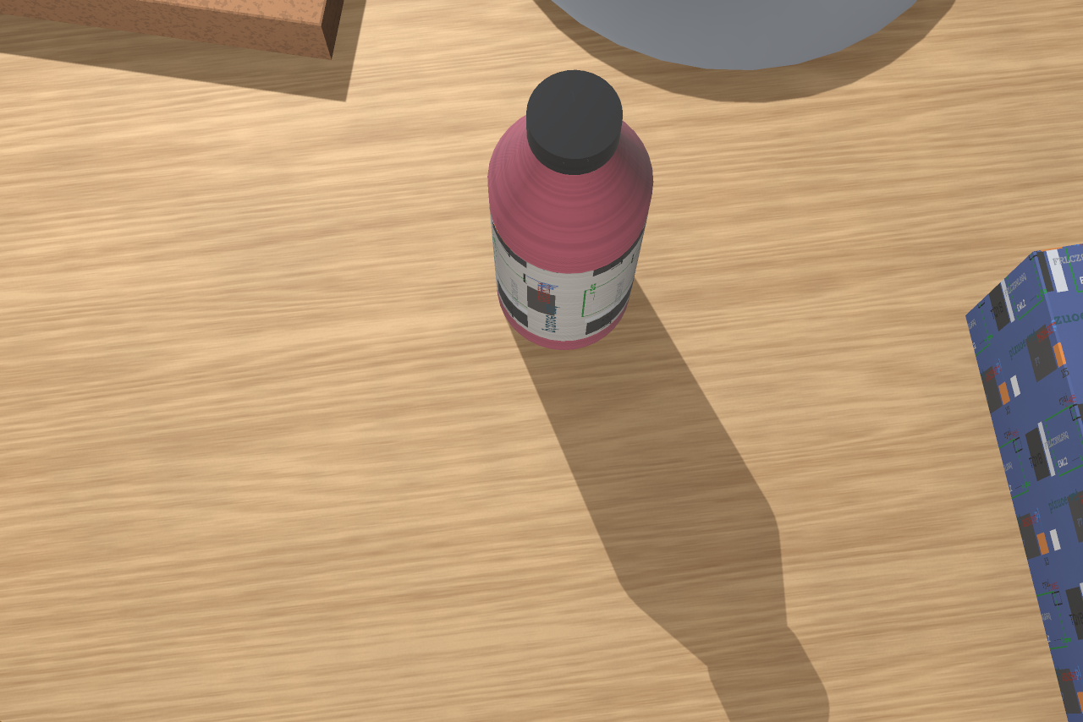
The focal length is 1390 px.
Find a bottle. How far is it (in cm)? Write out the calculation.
Location: (568, 212)
Edges: (490, 210), (648, 210)
Apparent size = 648 - 490 = 158 px
True size: about 5.4 cm
Depth = focal length * true size / apparent size = 1390 * 5.4 / 158 = 47.5 cm
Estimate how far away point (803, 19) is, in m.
0.619
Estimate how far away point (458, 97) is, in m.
0.622
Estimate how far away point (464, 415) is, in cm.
58.5
